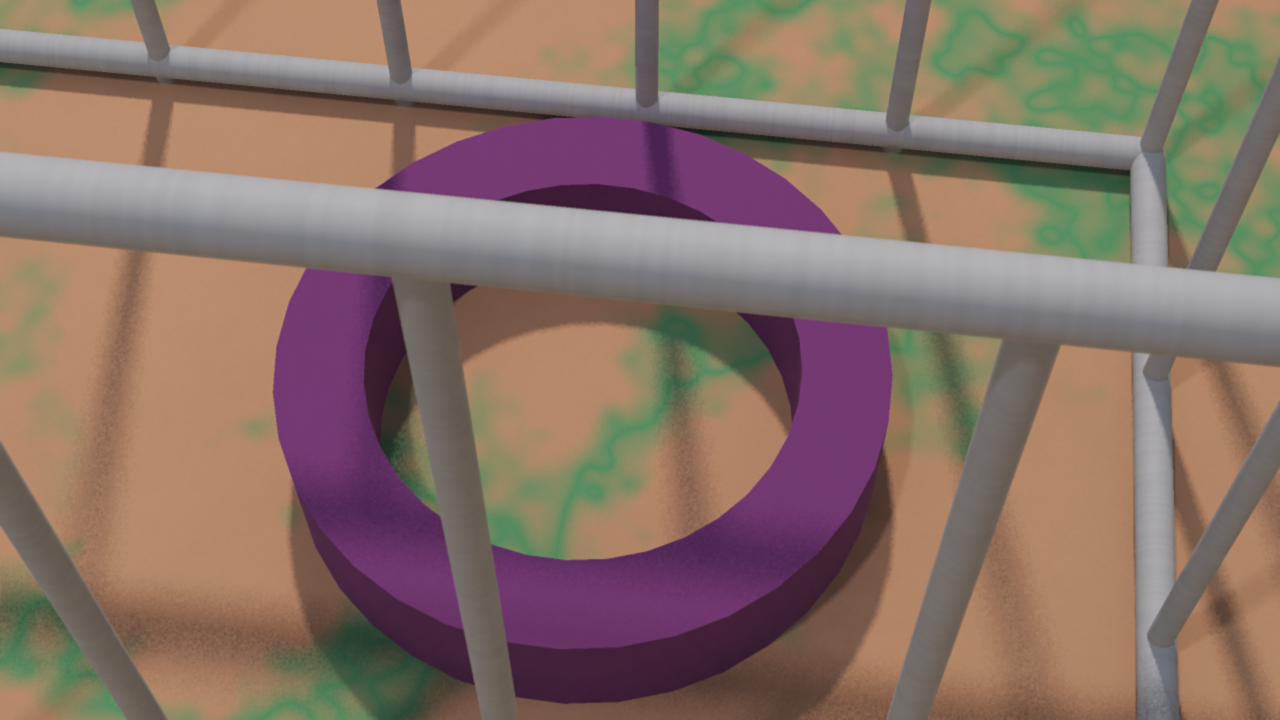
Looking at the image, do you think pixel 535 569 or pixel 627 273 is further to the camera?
pixel 535 569

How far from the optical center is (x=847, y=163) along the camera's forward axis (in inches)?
15.08

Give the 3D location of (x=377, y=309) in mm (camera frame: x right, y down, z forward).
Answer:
(-46, -9, 337)

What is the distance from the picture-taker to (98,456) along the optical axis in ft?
1.145

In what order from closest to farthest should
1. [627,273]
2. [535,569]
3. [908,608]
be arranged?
1. [627,273]
2. [535,569]
3. [908,608]

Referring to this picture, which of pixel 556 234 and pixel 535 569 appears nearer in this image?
pixel 556 234

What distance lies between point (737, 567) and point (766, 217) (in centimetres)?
7.0

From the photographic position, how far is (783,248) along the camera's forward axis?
0.147 metres

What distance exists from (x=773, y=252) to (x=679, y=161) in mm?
209

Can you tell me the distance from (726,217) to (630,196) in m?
0.019

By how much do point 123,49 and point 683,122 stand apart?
0.115 metres

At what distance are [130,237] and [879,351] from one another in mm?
199

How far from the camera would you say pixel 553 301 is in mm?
366

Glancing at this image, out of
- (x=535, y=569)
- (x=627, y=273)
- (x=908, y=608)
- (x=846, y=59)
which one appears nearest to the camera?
(x=627, y=273)

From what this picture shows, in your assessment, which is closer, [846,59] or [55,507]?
[55,507]

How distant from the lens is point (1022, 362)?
15.3 cm

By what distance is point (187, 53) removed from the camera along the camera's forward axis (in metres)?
0.388

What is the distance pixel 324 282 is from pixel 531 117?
7.0 centimetres

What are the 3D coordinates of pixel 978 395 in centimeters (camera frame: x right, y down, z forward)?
(6.3, 0.7, 35.5)

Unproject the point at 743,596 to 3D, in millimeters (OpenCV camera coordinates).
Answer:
(17, 38, 308)

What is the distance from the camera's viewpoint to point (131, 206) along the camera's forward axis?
0.150m

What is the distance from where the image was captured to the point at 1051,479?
34.6 centimetres

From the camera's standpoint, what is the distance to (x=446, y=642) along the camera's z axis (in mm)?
313
